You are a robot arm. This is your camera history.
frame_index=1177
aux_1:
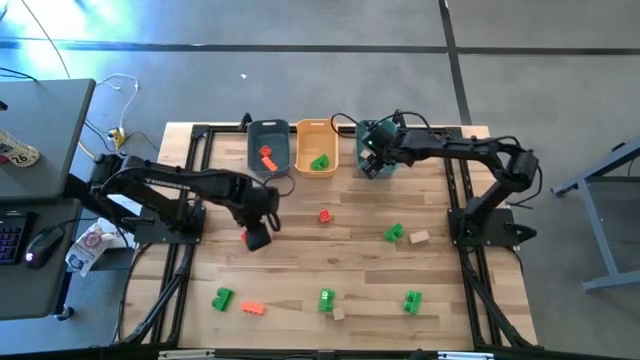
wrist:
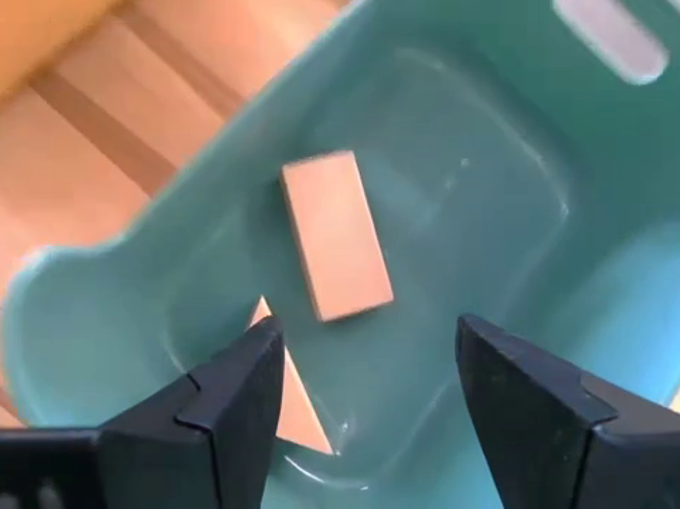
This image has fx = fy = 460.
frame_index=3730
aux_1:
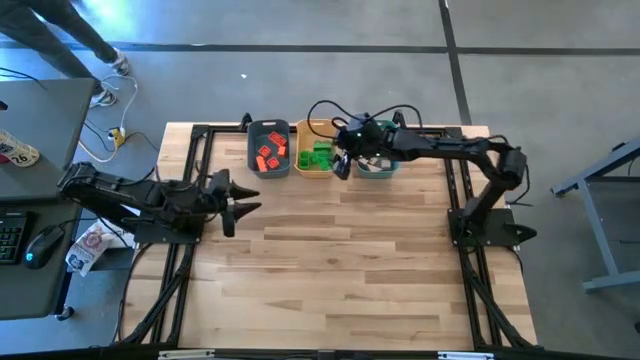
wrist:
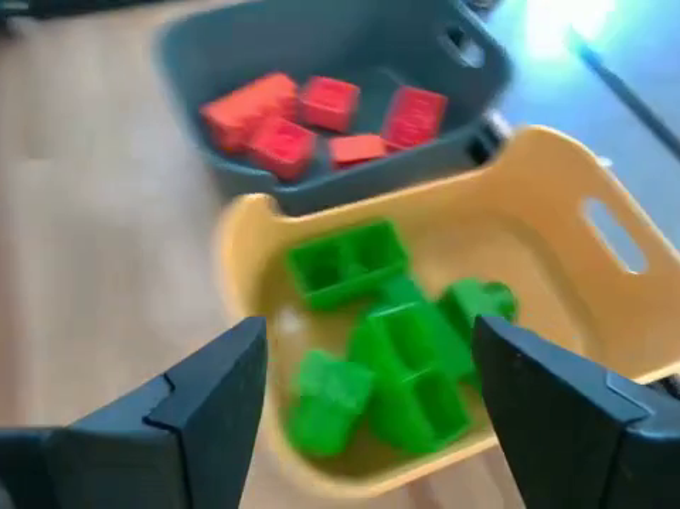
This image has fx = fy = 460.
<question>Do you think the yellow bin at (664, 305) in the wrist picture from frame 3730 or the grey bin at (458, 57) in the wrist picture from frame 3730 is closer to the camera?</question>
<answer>The yellow bin.</answer>
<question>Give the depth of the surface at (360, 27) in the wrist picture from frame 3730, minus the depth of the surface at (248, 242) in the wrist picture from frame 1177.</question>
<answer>17 cm.</answer>
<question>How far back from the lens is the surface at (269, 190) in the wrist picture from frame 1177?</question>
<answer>19 cm.</answer>
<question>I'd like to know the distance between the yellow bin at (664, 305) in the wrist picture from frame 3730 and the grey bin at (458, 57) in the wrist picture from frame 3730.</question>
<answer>21 cm.</answer>
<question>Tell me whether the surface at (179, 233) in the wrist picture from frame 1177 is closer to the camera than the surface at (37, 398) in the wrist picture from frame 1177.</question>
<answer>No.</answer>
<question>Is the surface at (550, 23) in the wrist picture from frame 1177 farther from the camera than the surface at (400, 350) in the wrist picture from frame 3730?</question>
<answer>No.</answer>
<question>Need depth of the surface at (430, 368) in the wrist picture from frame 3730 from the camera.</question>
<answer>21 cm.</answer>
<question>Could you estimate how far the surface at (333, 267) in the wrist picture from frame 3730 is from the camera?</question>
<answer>26 cm.</answer>
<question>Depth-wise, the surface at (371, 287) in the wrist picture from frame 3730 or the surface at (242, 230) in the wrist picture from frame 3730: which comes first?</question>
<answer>The surface at (242, 230) in the wrist picture from frame 3730.</answer>
